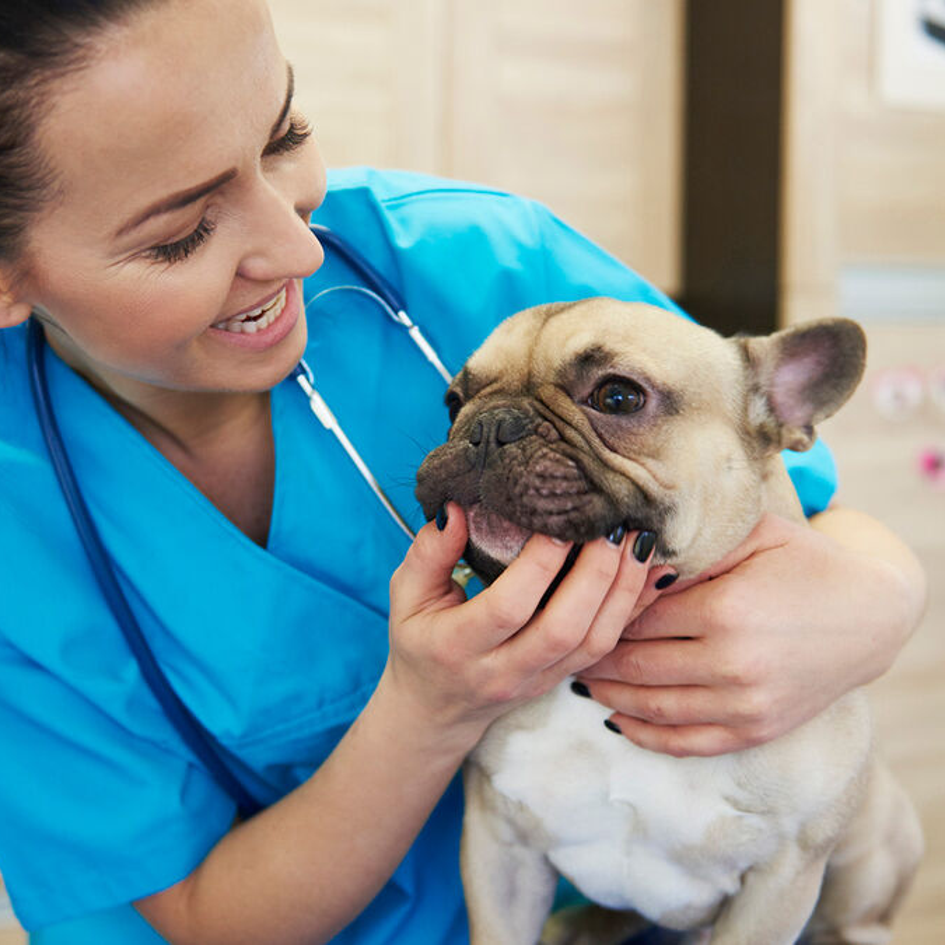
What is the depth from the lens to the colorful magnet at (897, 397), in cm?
255.9
